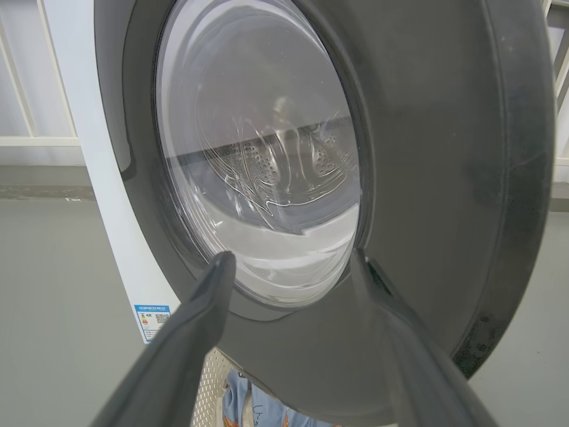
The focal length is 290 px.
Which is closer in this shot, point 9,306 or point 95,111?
point 95,111

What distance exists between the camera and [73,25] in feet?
1.153

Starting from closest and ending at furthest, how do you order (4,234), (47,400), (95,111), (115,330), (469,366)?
1. (469,366)
2. (95,111)
3. (47,400)
4. (115,330)
5. (4,234)

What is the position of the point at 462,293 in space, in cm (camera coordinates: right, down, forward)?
(7.5, 3.4, 11.8)

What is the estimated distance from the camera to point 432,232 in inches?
4.92

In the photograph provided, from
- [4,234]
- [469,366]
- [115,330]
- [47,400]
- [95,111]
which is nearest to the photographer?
[469,366]

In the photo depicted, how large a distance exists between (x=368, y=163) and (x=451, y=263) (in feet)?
0.194

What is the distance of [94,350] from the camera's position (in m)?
0.628

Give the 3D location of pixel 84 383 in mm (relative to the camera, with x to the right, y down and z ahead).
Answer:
(-377, 321, 563)

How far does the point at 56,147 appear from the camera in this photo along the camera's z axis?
1.305 meters

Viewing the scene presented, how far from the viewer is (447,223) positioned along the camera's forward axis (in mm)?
118

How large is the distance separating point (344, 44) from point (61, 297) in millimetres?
915

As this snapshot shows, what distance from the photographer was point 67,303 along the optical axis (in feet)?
2.444

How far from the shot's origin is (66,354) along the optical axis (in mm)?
617

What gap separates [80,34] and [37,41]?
1.046 m

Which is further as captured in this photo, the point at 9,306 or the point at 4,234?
the point at 4,234

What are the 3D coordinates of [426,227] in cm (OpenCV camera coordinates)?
(6.3, 0.6, 12.7)

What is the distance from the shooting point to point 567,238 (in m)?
1.061

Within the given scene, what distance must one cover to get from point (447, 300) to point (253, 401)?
17.25 inches

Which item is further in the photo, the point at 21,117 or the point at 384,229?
the point at 21,117

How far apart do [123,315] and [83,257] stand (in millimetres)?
317

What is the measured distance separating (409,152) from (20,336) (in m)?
0.880

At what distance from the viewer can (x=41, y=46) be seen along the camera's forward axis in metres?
1.065
